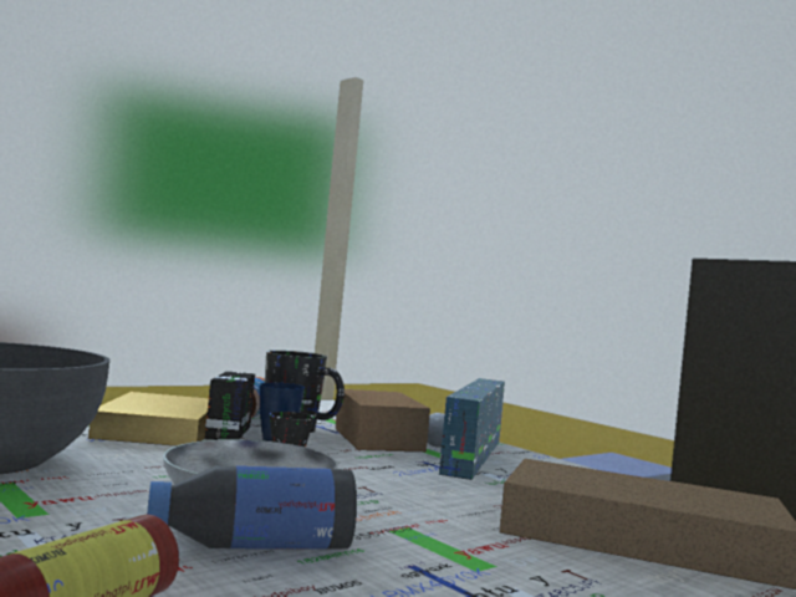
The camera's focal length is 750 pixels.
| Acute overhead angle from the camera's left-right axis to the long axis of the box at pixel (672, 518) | 18° |
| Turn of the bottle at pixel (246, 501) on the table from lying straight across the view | 15° |
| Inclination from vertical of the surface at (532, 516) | 0° |
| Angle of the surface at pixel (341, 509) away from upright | 15° |
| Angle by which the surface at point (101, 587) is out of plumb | 8° |
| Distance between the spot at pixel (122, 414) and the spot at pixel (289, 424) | 170 mm |
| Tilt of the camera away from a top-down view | 90° |
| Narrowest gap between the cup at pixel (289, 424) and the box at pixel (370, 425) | 60 mm |
